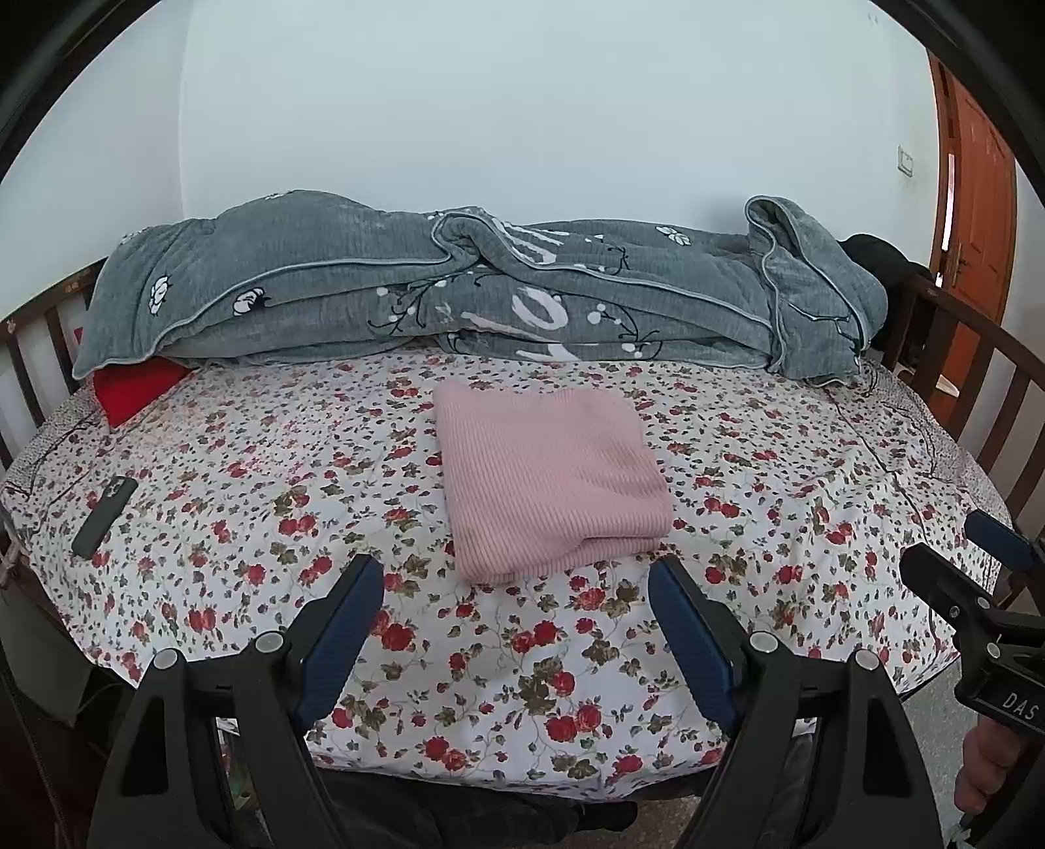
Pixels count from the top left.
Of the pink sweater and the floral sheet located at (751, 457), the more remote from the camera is the floral sheet.
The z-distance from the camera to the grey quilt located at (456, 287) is 613 millimetres.
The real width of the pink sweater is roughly 191 millimetres.
